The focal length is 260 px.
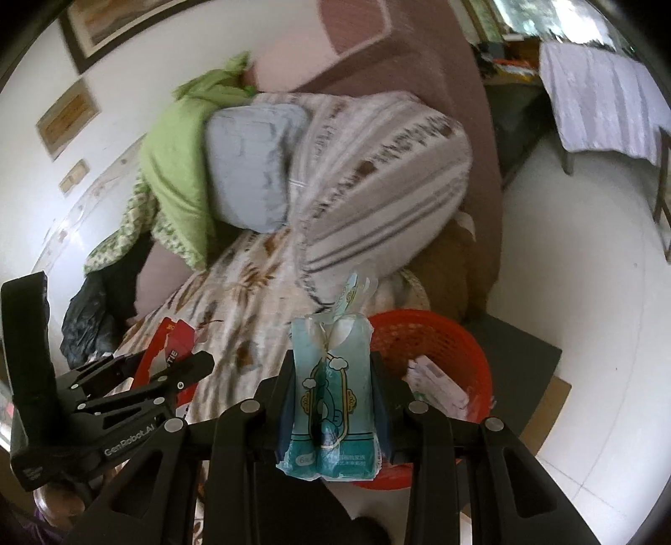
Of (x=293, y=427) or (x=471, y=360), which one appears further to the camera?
(x=471, y=360)

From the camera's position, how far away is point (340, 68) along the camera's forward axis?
0.39 meters

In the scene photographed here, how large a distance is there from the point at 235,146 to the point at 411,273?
0.52 meters

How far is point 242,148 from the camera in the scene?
0.54m

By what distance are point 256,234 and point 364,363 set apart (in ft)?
2.32

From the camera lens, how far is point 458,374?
26.6 cm

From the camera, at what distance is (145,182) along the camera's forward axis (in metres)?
0.62

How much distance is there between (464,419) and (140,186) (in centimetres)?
98.3

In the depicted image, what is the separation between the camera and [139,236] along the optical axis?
2.505ft

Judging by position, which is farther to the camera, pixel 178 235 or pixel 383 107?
pixel 178 235

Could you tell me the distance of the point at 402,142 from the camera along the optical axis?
25.4cm

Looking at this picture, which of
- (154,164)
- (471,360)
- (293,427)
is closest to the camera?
(293,427)

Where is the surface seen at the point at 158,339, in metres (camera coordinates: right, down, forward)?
(-0.125, 0.036, 0.154)

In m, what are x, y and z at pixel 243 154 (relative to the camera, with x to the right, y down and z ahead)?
(-0.216, -0.334, 0.549)

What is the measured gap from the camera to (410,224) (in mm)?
290

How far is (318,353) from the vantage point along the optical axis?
4.21 inches

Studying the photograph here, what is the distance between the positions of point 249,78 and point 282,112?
1.323 feet

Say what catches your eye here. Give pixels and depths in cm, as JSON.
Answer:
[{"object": "red wrapper", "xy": [167, 340], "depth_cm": 15.1}, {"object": "teal packet", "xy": [331, 386], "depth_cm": 9.8}, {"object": "leaf-print cover", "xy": [243, 294], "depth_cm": 51.0}]
